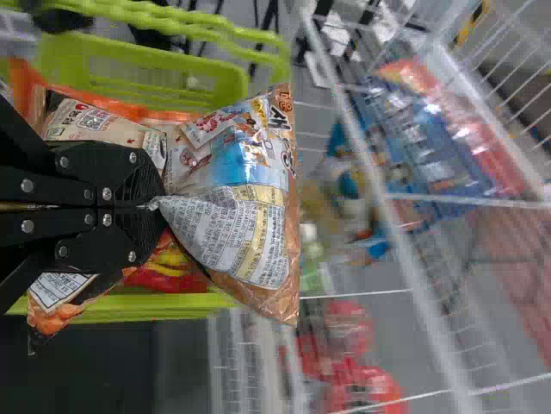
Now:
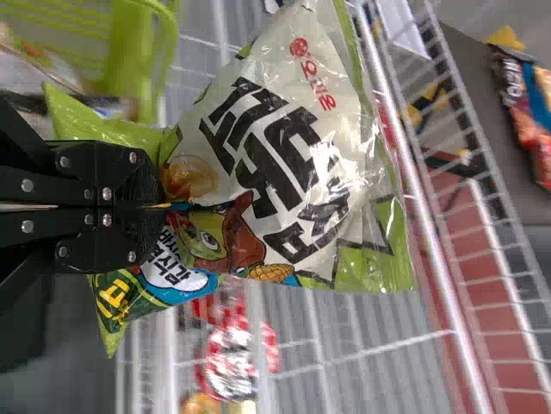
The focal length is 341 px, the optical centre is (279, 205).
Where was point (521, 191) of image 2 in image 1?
out of view
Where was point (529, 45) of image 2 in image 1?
out of view
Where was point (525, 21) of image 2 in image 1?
out of view
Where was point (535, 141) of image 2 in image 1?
out of view
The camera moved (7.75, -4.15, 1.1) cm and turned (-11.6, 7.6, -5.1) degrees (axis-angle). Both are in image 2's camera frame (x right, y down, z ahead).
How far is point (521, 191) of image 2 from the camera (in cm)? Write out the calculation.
Match in image 1: out of view, so can't triangulate
Depth: about 103.1 cm
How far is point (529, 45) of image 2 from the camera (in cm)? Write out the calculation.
Match in image 1: out of view, so can't triangulate
Depth: about 144.1 cm
